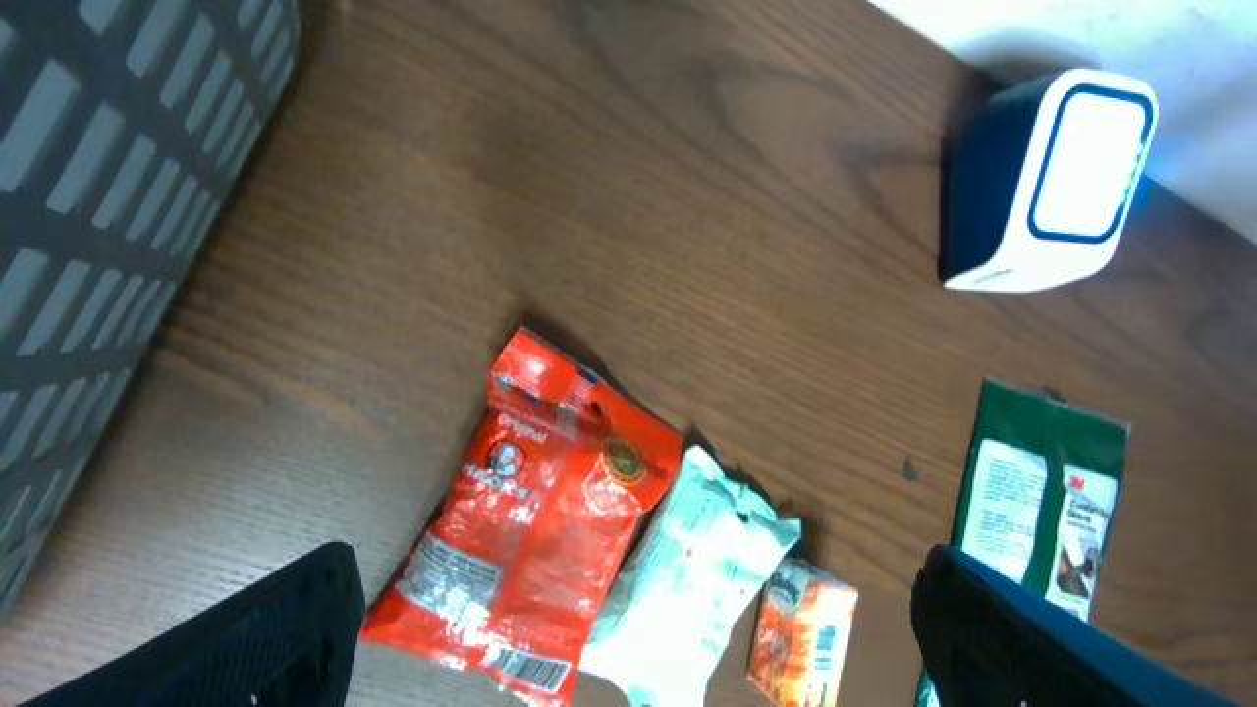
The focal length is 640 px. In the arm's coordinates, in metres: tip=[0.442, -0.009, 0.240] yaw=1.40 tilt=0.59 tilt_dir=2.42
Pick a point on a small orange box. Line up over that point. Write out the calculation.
Small orange box: at (810, 599)
Spot straight below the gripper: (476, 442)
Gap right in the image ≈ 0.170 m
Gap up in the image ≈ -0.084 m
Image right, in the arm's axes = (cos(yaw), sin(yaw)) = (cos(1.40), sin(1.40)) = (0.170, 0.985)
Image up, in the arm's axes = (-sin(yaw), cos(yaw)) = (-0.985, 0.170)
Move = gap right × image right + gap up × image up = 0.170 × (0.170, 0.985) + (-0.084) × (-0.985, 0.170) = (0.112, 0.153) m
New position = tip + move = (0.442, -0.009) + (0.112, 0.153) = (0.554, 0.144) m
Length of the move = √(0.112² + 0.153²) = 0.190 m
Lined up already (within 0.02 m)? 0.190 ≥ 0.02, so no
